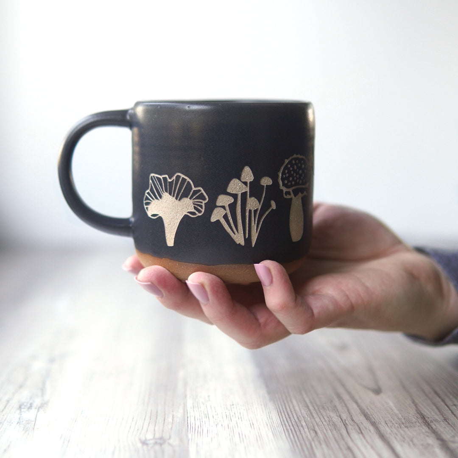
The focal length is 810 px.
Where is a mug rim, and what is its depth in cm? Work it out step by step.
Pixel: (230, 101)
Endpoints: (136, 102), (309, 102)
Size in pixels = 309 - 136 = 173 px
Real size ~ 8.2 cm
Depth = focal length * real size / size in pixels = 810 * 8.2 / 173 = 38.4 cm
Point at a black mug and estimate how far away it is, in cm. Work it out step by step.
Pixel: (210, 184)
Endpoints: (58, 173), (311, 192)
Size in pixels = sqrt((311 - 58)**2 + (192 - 173)**2) = 254 px
Real size ~ 11.9 cm
Depth = focal length * real size / size in pixels = 810 * 11.9 / 254 = 37.9 cm
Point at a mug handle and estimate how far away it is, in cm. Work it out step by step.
Pixel: (68, 175)
Endpoints: (86, 116), (96, 228)
Size in pixels = sqrt((96 - 86)**2 + (228 - 116)**2) = 112 px
Real size ~ 5.7 cm
Depth = focal length * real size / size in pixels = 810 * 5.7 / 112 = 41.2 cm
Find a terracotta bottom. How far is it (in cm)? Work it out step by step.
Pixel: (216, 270)
Endpoints: (141, 262), (296, 269)
Size in pixels = sqrt((296 - 141)**2 + (269 - 262)**2) = 155 px
Real size ~ 7.5 cm
Depth = focal length * real size / size in pixels = 810 * 7.5 / 155 = 39.2 cm
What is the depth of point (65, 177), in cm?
41.2
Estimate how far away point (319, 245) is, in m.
0.499
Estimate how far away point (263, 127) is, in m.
0.371
